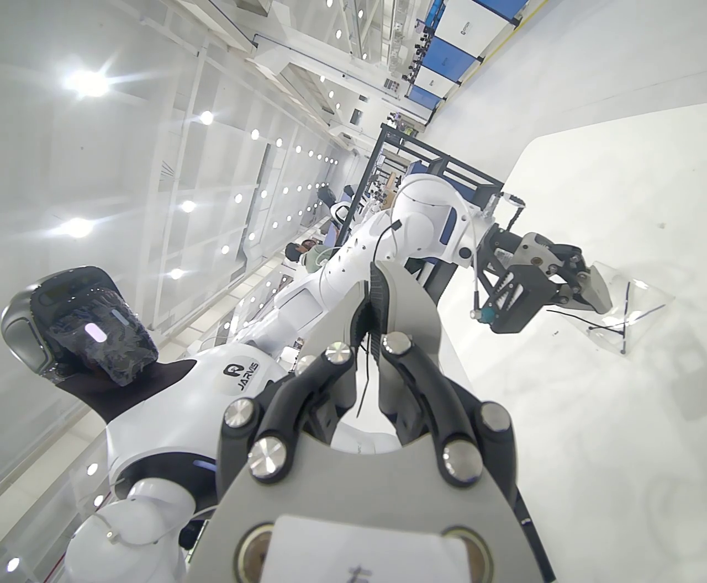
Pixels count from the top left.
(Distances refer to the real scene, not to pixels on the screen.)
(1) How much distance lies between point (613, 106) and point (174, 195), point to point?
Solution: Best guess: 5.05m.
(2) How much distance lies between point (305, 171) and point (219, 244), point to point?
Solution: Best guess: 2.67m.
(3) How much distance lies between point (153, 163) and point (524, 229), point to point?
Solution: Best guess: 4.59m.
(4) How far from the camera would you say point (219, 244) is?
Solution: 5.61m from the camera.
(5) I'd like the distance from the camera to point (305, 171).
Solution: Looks like 6.39m.
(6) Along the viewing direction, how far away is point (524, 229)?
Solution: 0.61m from the camera.
